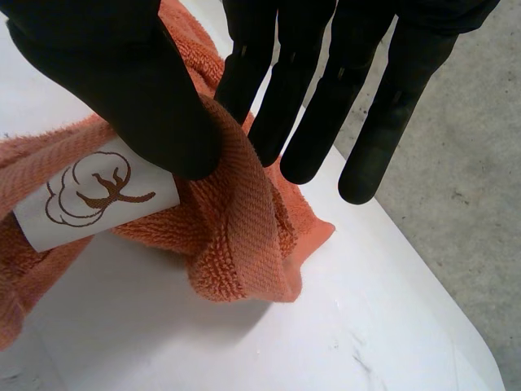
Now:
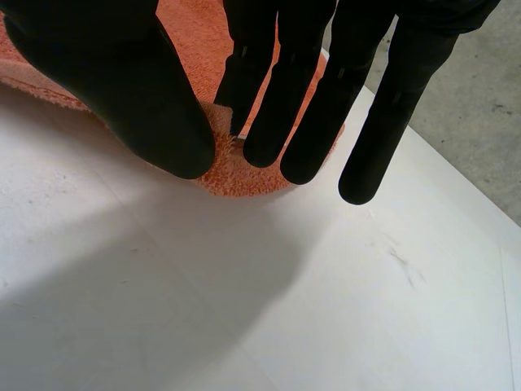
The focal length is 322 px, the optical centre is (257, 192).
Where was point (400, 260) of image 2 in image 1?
[364, 366]
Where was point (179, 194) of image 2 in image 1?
[112, 275]
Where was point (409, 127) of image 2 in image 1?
[373, 198]
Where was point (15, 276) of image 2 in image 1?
out of view
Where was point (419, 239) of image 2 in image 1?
[383, 336]
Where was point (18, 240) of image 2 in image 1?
out of view
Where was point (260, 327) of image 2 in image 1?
out of view
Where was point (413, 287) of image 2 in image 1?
out of view
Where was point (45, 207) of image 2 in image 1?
out of view
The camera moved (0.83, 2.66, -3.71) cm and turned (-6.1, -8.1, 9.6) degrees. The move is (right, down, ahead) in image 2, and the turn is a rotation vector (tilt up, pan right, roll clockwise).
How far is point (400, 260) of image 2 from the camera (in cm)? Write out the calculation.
In image 1: (364, 366)
Lens distortion: small
Corrected for the turn = (364, 366) rotated by (6.1, 8.1, -9.6) degrees = (436, 310)
Parallax in y = 310 − 260 = 50 px
Pixels from centre = 310 − 192 = 118 px
Depth = (focal length × move down − pixels from centre × move ahead) / parallax = (322 × 2.66 − 118 × (-3.71)) / 50 = (856.52 − (-437.78)) / 50 = 1294.3 / 50 = 25.9 cm
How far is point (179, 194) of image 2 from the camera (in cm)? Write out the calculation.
In image 1: (112, 275)
Lens distortion: small
Corrected for the turn = (112, 275) rotated by (6.1, 8.1, -9.6) degrees = (178, 254)
Parallax in y = 254 − 194 = 60 px
Pixels from centre = 254 − 192 = 62 px
Depth = (focal length × move down − pixels from centre × move ahead) / parallax = (322 × 2.66 − 62 × (-3.71)) / 60 = (856.52 − (-230.02)) / 60 = 1086.54 / 60 = 18.1 cm
